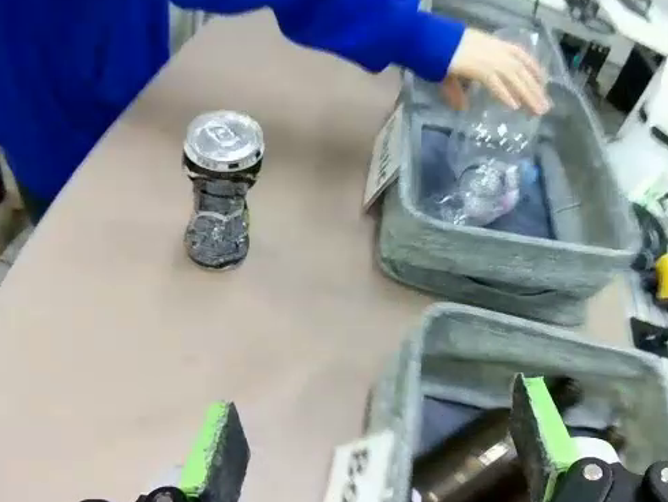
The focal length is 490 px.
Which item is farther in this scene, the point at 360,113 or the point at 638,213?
the point at 638,213

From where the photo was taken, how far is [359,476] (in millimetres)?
288

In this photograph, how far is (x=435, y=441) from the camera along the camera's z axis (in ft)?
1.141

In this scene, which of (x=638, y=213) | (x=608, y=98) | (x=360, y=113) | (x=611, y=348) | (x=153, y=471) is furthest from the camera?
(x=608, y=98)

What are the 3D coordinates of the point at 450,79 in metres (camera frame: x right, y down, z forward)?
(0.113, -0.169, 0.459)

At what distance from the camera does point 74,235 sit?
408mm

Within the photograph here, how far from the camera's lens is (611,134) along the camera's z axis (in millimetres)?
2257

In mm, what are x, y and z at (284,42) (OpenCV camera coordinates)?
(-75, -308, 688)

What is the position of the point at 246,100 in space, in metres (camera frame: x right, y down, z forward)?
(-0.108, -0.183, 0.578)

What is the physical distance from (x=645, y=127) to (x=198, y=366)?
2.718 feet

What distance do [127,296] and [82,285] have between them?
0.139ft

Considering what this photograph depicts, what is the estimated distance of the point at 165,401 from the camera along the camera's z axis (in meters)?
0.332

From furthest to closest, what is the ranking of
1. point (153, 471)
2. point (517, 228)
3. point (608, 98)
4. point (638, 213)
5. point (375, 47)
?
point (608, 98) → point (638, 213) → point (517, 228) → point (375, 47) → point (153, 471)

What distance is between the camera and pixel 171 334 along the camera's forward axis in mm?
368

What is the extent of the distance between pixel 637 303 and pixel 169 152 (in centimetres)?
69.5

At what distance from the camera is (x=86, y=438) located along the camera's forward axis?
301 mm

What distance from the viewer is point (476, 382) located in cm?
37.3

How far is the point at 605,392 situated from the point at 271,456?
11.01 inches

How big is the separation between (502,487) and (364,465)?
0.092m

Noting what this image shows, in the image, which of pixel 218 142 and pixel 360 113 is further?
pixel 360 113

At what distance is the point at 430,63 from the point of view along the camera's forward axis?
425 millimetres

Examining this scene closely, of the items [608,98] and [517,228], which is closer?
[517,228]

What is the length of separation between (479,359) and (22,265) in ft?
1.288
